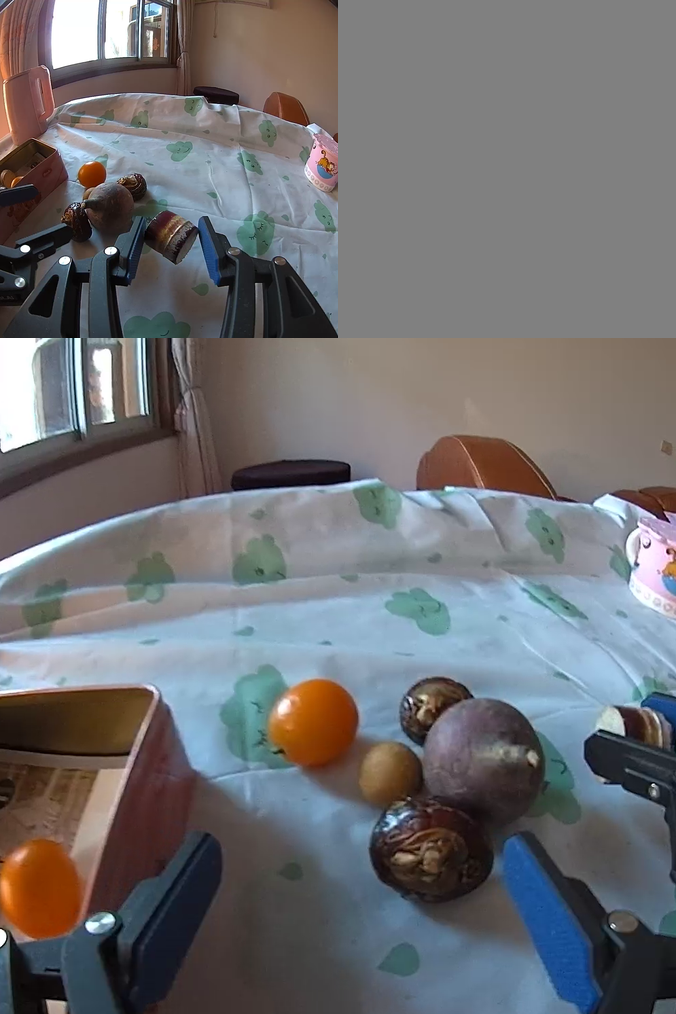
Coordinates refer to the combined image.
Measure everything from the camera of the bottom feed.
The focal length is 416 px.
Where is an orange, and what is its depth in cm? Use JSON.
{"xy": [313, 722], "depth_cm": 16.6}
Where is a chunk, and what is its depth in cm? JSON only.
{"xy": [631, 726], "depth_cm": 13.6}
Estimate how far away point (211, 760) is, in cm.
17.9
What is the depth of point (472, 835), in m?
0.124
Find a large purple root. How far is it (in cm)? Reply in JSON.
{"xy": [483, 762], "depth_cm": 13.1}
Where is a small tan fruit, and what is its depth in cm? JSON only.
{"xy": [390, 773], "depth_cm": 15.2}
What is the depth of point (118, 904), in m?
0.095
